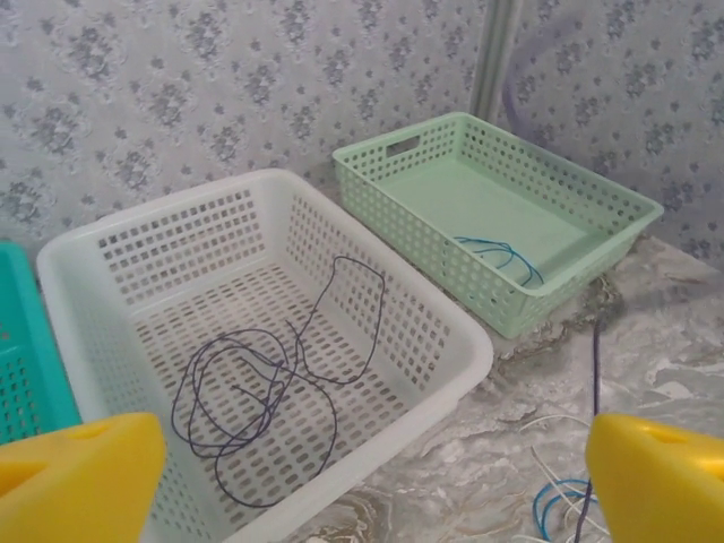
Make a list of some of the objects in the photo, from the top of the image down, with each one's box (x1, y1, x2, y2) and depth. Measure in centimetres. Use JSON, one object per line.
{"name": "light green plastic basket", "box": [334, 113, 663, 337], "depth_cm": 67.9}
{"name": "white plastic basket", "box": [38, 170, 492, 543], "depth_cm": 46.7}
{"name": "teal plastic basket", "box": [0, 242, 80, 445], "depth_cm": 39.8}
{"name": "dark purple wire", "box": [171, 256, 386, 508], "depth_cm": 42.2}

